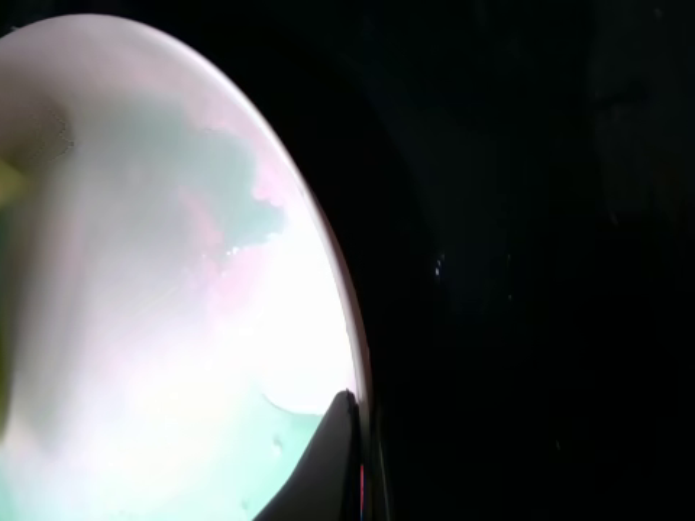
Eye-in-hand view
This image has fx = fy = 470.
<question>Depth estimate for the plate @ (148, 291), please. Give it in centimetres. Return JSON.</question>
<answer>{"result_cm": 13.1}</answer>
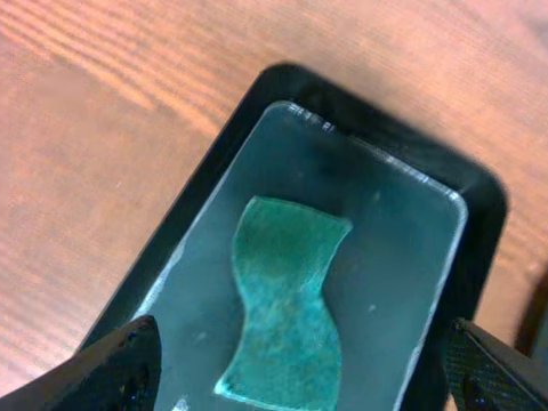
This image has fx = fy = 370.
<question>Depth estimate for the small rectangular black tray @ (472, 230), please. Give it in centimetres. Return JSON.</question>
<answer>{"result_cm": 25.5}</answer>
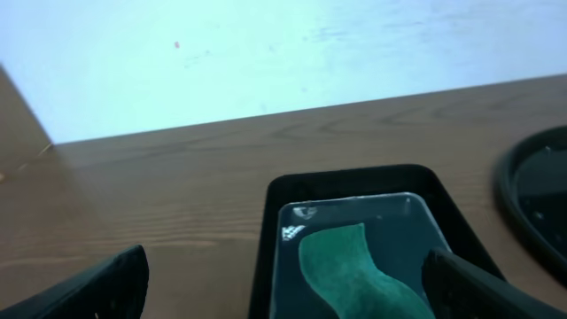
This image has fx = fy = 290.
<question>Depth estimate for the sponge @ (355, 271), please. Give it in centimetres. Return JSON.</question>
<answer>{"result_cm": 23.3}</answer>
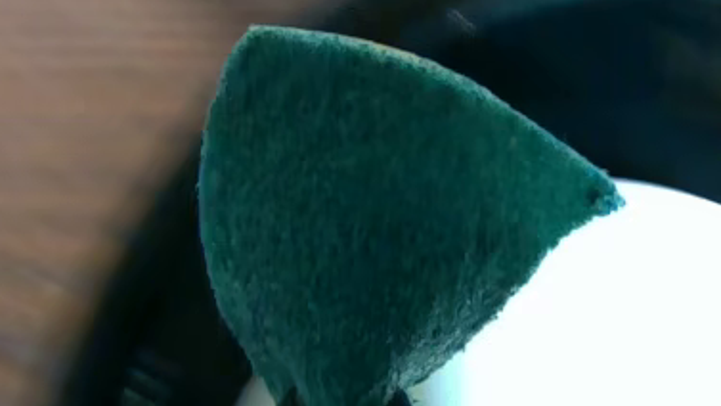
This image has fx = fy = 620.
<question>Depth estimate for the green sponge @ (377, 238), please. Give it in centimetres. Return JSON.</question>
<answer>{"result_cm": 8.5}</answer>
